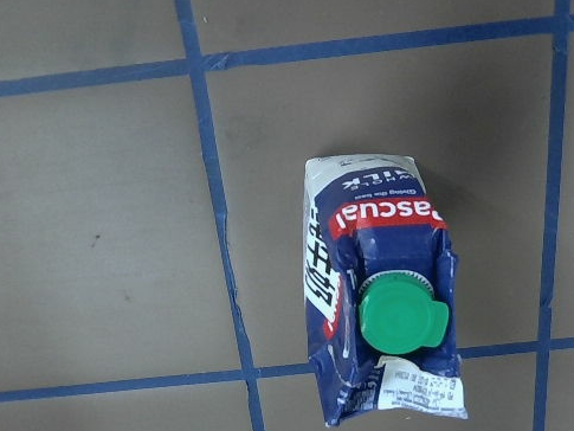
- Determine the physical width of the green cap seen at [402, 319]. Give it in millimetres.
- 35 mm
